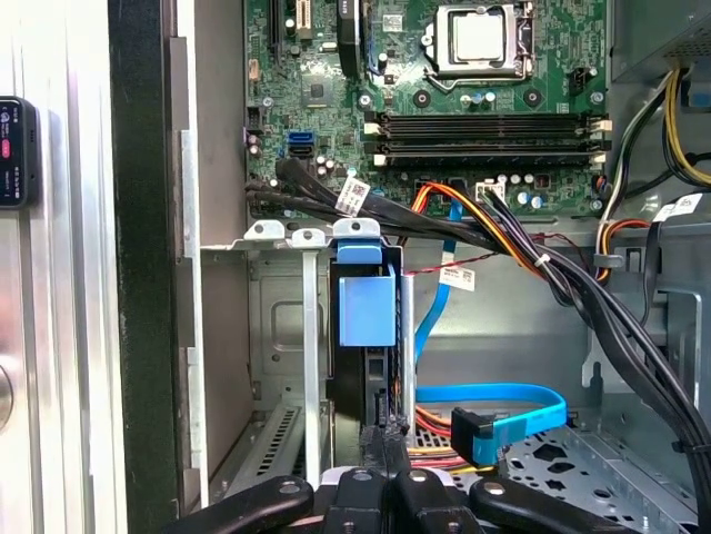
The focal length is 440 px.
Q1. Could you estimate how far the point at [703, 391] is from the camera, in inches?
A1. 8.4 inches.

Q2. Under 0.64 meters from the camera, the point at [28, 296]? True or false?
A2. True.

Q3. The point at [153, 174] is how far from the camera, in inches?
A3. 5.8 inches.

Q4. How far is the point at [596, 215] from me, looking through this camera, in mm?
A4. 299 millimeters.

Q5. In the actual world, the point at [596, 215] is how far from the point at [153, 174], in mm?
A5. 278 millimeters.

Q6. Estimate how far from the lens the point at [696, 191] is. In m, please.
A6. 0.297 meters.

